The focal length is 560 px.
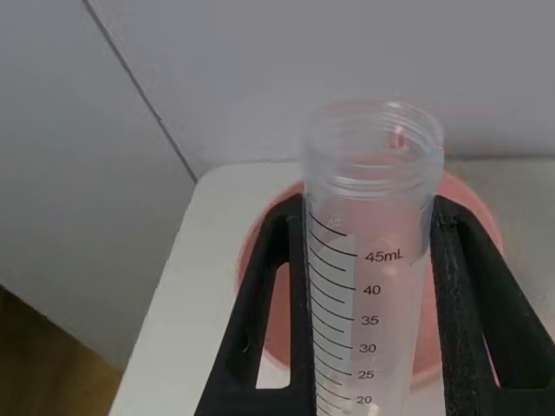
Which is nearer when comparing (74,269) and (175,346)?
(175,346)

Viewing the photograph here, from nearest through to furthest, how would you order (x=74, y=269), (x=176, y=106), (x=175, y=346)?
(x=175, y=346) < (x=176, y=106) < (x=74, y=269)

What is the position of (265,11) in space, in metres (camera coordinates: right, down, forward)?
(-0.006, -0.121, 0.354)

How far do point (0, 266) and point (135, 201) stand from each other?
0.313 m

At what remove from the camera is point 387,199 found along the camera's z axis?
0.366 ft

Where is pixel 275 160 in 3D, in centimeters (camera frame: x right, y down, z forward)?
(-0.1, -4.0, 47.8)

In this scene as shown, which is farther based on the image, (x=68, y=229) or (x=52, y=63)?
(x=68, y=229)

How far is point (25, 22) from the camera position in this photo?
15.71 inches

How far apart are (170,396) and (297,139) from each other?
0.213 meters

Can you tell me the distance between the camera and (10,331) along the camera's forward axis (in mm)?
1609

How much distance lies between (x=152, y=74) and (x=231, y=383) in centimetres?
36.6

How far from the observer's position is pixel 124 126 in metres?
0.473

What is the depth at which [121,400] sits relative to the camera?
15.47 inches

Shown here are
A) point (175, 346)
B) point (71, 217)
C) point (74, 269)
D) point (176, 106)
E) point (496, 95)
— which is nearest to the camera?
point (496, 95)

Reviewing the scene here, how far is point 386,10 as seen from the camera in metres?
0.335

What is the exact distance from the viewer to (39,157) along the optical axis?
53.3cm

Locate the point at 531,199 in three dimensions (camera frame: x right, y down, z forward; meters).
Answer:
(0.182, -0.006, 0.389)

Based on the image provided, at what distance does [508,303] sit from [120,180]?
1.602 ft

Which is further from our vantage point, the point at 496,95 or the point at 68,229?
the point at 68,229

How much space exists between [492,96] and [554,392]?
1.098 feet

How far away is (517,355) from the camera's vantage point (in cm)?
8.6

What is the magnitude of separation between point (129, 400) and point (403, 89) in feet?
0.938

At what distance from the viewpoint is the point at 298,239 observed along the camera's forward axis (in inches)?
4.55
